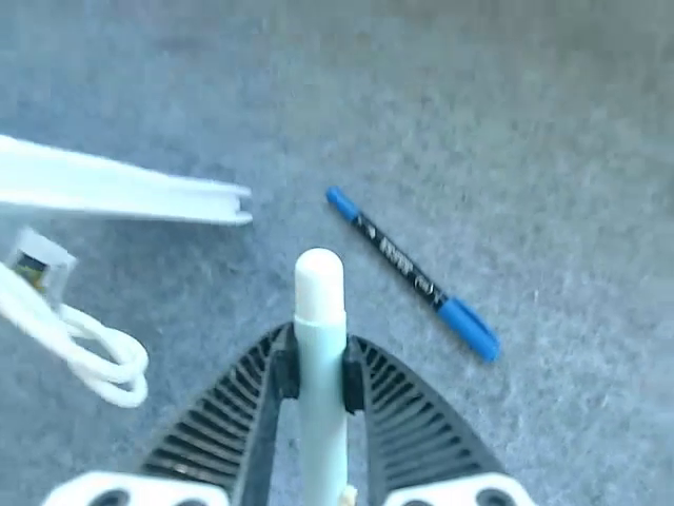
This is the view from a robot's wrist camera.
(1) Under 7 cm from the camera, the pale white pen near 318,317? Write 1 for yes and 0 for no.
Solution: 0
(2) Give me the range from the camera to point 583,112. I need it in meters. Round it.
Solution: 0.33
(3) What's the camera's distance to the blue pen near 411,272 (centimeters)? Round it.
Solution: 28
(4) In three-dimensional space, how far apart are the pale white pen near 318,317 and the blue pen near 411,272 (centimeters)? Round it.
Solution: 17
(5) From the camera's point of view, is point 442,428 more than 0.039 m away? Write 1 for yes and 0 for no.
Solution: 1
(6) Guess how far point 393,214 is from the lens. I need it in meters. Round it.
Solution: 0.30
